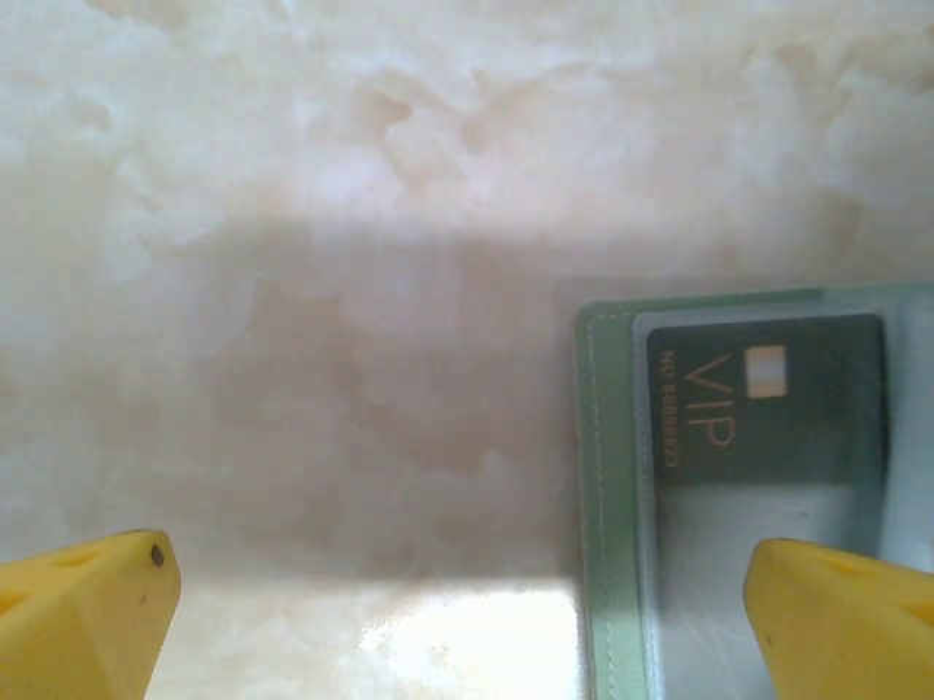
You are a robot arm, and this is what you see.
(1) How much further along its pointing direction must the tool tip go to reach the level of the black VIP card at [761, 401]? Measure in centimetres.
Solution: 3.7 cm in the pointing direction.
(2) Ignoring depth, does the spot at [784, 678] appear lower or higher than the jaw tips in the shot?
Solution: The spot at [784, 678] is lower in the shot.
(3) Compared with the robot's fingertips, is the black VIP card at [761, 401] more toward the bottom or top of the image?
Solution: The black VIP card at [761, 401] is closer to the top edge than the robot's fingertips.
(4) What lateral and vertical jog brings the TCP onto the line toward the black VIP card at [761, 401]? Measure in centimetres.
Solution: Shift it 6.4 cm to the right and 0.9 cm up.
